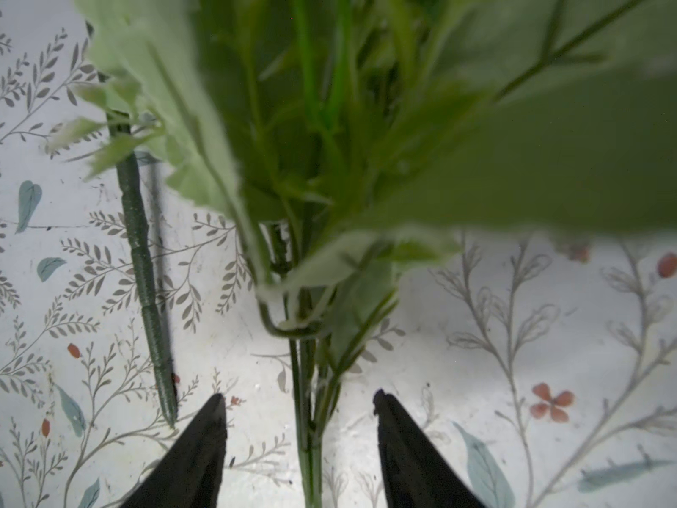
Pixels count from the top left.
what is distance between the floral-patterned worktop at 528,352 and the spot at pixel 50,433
approx. 25.0 cm
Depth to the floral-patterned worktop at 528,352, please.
approx. 11.7 cm
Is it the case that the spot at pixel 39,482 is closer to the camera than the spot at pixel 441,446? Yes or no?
no
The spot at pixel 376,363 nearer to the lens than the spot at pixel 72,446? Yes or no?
yes
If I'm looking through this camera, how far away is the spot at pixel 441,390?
approx. 12.1 cm
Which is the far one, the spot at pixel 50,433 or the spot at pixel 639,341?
the spot at pixel 50,433
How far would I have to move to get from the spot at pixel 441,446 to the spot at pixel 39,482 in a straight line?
approx. 22.8 cm
